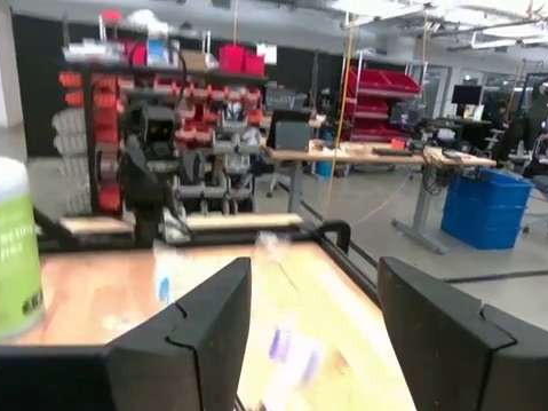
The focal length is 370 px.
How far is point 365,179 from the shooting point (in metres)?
4.99

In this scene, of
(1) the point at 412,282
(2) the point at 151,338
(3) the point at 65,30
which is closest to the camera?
(2) the point at 151,338

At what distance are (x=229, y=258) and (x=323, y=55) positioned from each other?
4.88m

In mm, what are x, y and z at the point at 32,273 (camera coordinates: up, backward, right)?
(-87, -476, -312)

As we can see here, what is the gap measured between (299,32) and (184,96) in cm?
353.0

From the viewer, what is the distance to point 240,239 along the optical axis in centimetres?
78.9

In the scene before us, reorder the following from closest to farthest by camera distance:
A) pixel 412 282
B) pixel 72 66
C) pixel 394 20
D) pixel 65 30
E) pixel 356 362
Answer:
pixel 412 282
pixel 356 362
pixel 72 66
pixel 65 30
pixel 394 20

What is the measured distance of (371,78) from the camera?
5.01 meters

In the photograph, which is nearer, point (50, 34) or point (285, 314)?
point (285, 314)

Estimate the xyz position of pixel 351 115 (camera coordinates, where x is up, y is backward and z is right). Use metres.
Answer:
(1.196, -4.898, 1.032)

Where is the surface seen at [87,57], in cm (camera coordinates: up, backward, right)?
(91.0, -228.4, -115.1)

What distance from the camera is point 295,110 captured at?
2347 millimetres

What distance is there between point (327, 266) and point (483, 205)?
274.7 centimetres

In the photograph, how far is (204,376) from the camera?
62 mm

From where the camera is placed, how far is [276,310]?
1.879 feet

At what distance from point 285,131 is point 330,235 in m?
1.62

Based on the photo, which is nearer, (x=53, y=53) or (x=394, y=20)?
(x=53, y=53)

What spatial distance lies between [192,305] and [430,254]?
10.142 ft

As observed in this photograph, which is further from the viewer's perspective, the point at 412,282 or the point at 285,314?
the point at 285,314

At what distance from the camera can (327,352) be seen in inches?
19.42

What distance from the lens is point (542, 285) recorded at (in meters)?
2.53

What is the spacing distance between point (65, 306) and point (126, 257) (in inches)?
6.63

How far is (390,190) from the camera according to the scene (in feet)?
15.08
